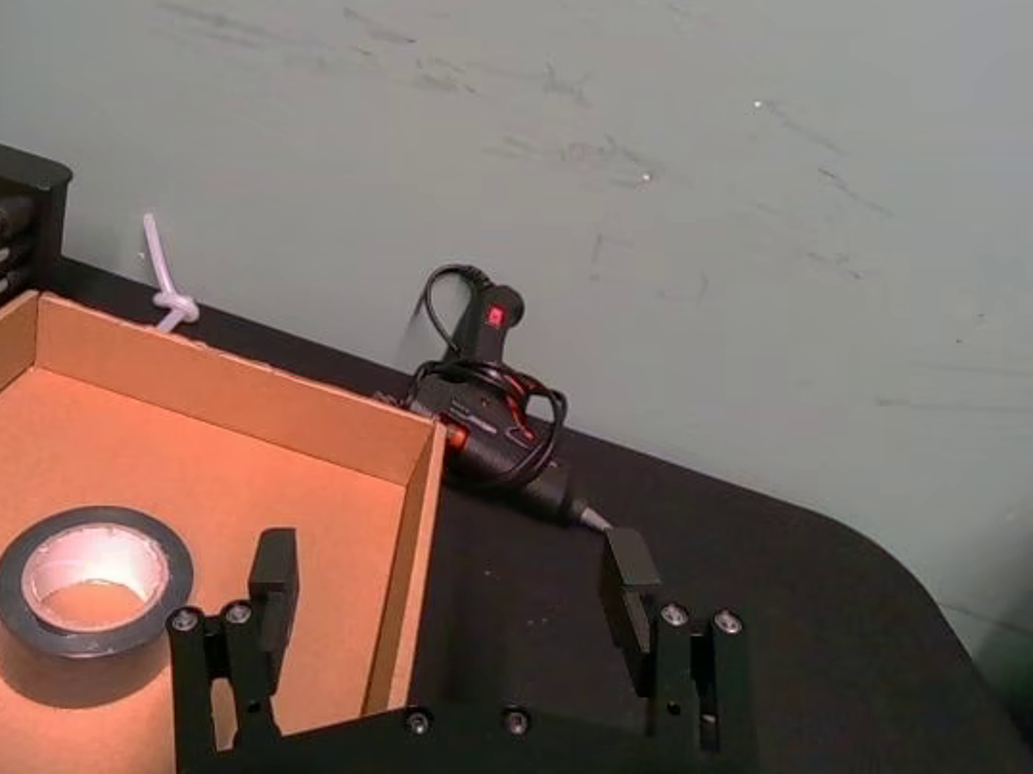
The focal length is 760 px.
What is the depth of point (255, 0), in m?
0.38
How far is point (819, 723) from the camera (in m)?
0.30
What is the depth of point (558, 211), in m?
0.40
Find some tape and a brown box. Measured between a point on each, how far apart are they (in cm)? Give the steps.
Tape: pixel (85, 591), depth ≈ 25.9 cm
Brown box: pixel (60, 409), depth ≈ 33.5 cm
Gap across the image ≈ 7.1 cm
Depth gap = 33.5 - 25.9 = 7.6 cm
Total distance = √(gap across the image² + depth gap²) = √(7.1² + 7.6²) = 10.4 cm
